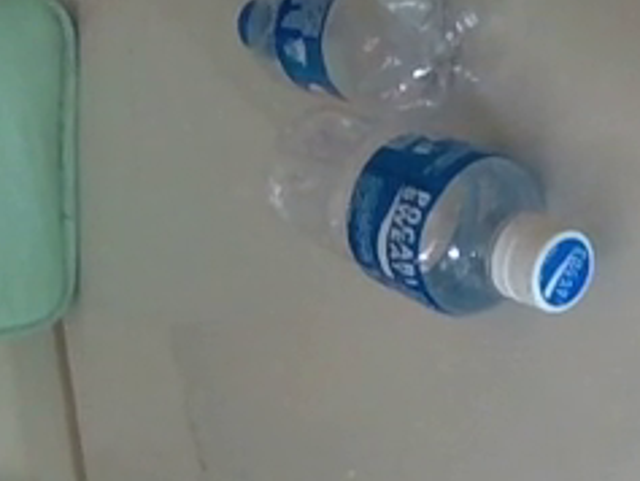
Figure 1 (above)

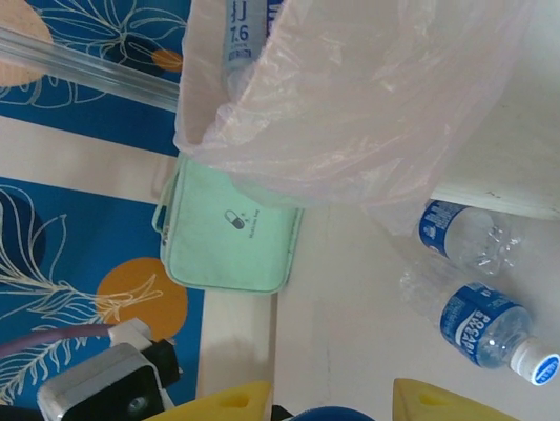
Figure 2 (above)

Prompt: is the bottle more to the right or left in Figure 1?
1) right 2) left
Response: 1)

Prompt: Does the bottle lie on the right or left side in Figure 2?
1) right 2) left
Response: 1)

